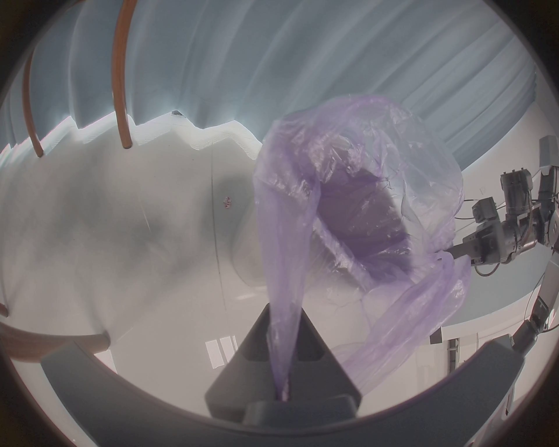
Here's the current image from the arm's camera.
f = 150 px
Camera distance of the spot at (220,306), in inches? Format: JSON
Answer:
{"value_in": 9.2}
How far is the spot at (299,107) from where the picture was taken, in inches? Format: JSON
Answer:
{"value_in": 16.1}
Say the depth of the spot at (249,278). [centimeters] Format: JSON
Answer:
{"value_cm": 28.7}
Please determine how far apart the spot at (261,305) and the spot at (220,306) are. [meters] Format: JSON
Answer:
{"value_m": 0.078}
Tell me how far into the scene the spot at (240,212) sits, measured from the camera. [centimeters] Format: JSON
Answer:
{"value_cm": 34.5}
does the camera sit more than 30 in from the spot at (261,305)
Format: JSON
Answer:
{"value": false}
